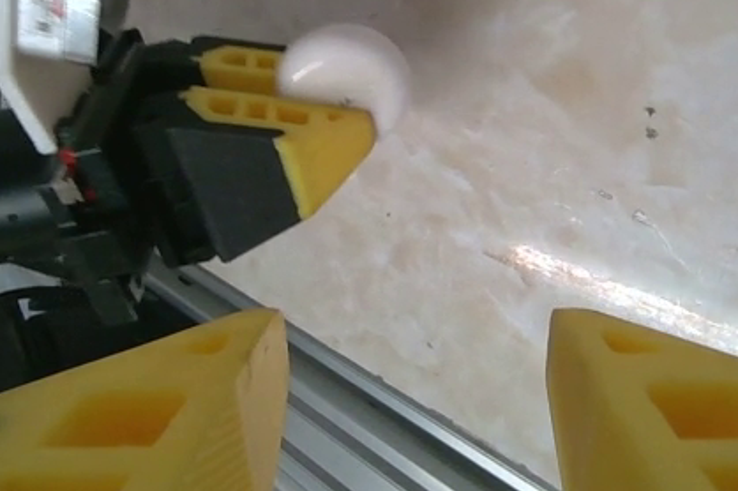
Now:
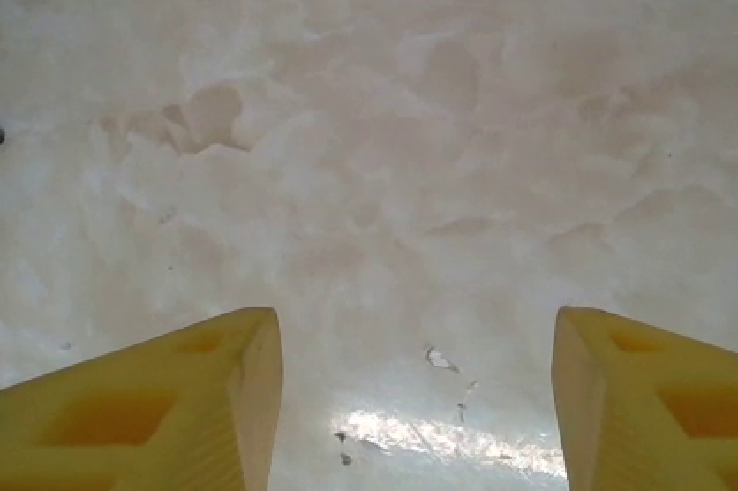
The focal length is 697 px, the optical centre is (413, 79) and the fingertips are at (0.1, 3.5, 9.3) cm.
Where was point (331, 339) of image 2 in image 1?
[658, 14]
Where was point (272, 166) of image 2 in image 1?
out of view
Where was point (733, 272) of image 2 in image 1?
out of view
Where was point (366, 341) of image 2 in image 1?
[699, 16]
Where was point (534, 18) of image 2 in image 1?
out of view
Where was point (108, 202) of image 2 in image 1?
out of view
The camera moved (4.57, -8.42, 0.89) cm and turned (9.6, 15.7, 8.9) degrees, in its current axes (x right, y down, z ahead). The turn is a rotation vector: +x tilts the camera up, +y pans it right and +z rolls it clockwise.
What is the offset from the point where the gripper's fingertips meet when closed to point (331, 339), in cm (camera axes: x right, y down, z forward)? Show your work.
Same point in image 1: (658, 14)
Lens distortion: small
With the camera's turn undone = (658, 14) rotated by (-9.6, -15.7, -8.9) degrees = (454, 111)
Parallax in y = 111 - 339 = -228 px
Pixels from centre = 111 - 79 = 32 px
Depth = (focal length · move down - pixels from centre · move ahead) / parallax = (697 · (-8.42) - 32 · 0.89) / (-228) = (-5868.74 - 28.48) / (-228) = -5897.22 / (-228) = 25.9 cm
Right of the camera = (x - centre x) · depth / focal length = (331 - 413) · 25.9 / 697 = -3.0 cm
Down from the camera = (y - centre y) · depth / focal length = (339 - 79) · 25.9 / 697 = 9.7 cm
Offset = (right, down, depth) - fingertips = (-3.0, 9.7, 25.9) - (0.1, 3.5, 9.3) = (-3.1, 6.2, 16.6) cm
Between the fingers? no
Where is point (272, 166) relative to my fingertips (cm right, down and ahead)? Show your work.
Same point in image 1: out of view, so can't triangulate
Depth ≈ 26.6 cm
Right of the camera = (x - centre x) · depth / focal length = (272 - 413) · 26.6 / 697 = -5.4 cm
Down from the camera = (y - centre y) · depth / focal length = (166 - 79) · 26.6 / 697 = 3.3 cm
Offset = (right, down, depth) - fingertips = (-5.4, 3.3, 26.6) - (0.1, 3.5, 9.3) = (-5.5, -0.2, 17.3) cm
Between the fingers? no
